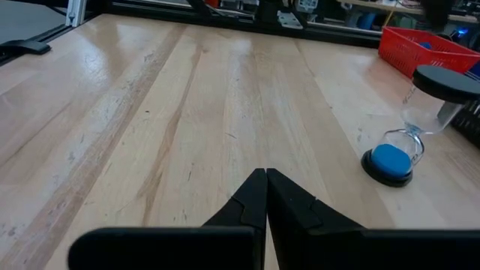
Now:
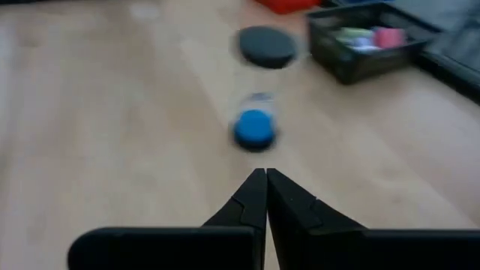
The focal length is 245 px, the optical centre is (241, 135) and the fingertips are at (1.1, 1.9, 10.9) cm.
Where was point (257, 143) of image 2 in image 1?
[391, 177]
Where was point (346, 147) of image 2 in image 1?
out of view
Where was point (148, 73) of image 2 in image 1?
[288, 92]
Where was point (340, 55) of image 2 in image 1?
out of view
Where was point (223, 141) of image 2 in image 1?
[353, 167]
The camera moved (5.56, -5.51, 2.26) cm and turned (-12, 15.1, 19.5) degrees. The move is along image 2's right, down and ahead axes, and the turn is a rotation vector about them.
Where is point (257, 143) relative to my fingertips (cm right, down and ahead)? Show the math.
Match in image 1: (391, 177)
Lens distortion: small
Corrected for the turn = (391, 177) rotated by (12, -15.1, -19.5) degrees = (311, 88)
Shift in y = 88 − 143 = -55 px
Pixels from centre = 88 − 135 = -47 px
Depth = (focal length × move down − pixels from centre × move ahead) / shift = (245 × (-5.51) − (-47) × 2.26) / (-55) = (-1349.95 − (-106.22)) / (-55) = -1243.73 / (-55) = 22.6 cm
Right of the camera = (x − centre x) × depth / focal length = (257 − 241) × 22.6 / 245 = 1.5 cm
Down from the camera = (y − centre y) × depth / focal length = (143 − 135) × 22.6 / 245 = 0.7 cm
From the fingertips = (right, down, depth) − fingertips = (1.5, 0.7, 22.6) − (1.1, 1.9, 10.9) = (0.4, -1.2, 11.7) cm
Is that point where the fingertips would close? no
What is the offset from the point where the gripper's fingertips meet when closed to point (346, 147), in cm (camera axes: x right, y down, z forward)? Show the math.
Match in image 1: out of view, so can't triangulate
Estimated depth ≈ 23.7 cm
Right of the camera = (x − centre x) × depth / focal length = (346 − 241) × 23.7 / 245 = 10.2 cm
Down from the camera = (y − centre y) × depth / focal length = (147 − 135) × 23.7 / 245 = 1.2 cm
From the fingertips = (right, down, depth) − fingertips = (10.2, 1.2, 23.7) − (1.1, 1.9, 10.9) = (9.1, -0.7, 12.8) cm
Is that point where the fingertips would close? no
